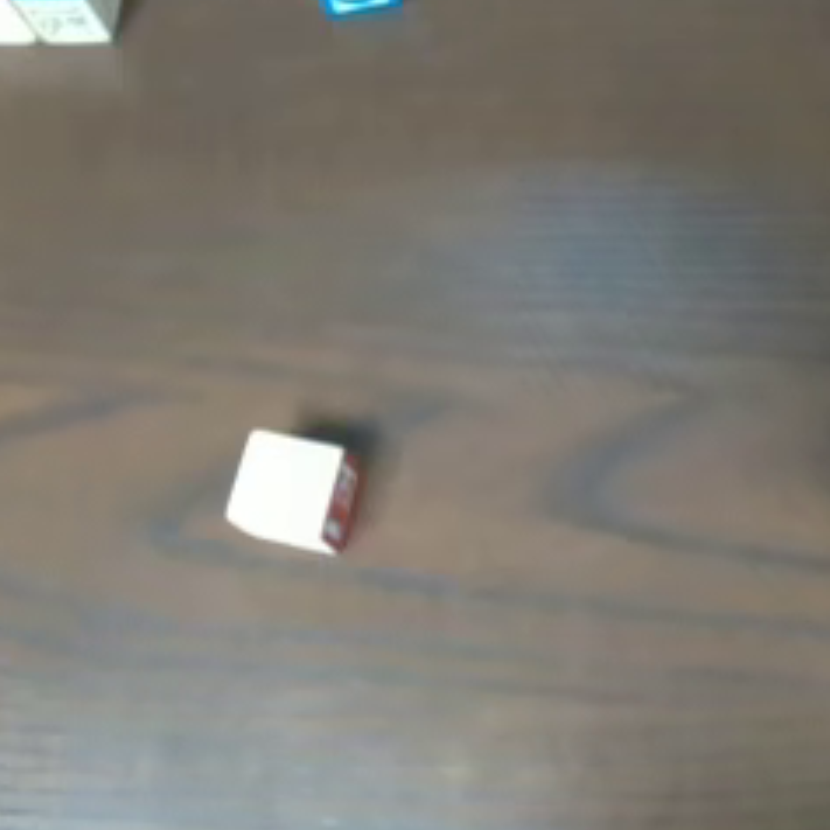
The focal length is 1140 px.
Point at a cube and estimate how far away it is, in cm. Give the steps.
Location: (292, 502)
Endpoints: (235, 476), (354, 506)
Apparent size = sqrt((354 - 235)**2 + (506 - 476)**2) = 123 px
Actual size ~ 3.8 cm
Distance = focal length * actual size / apparent size = 1140 * 3.8 / 123 = 35.2 cm
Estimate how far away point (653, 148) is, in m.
0.414
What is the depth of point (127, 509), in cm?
38.5
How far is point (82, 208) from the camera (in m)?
0.425
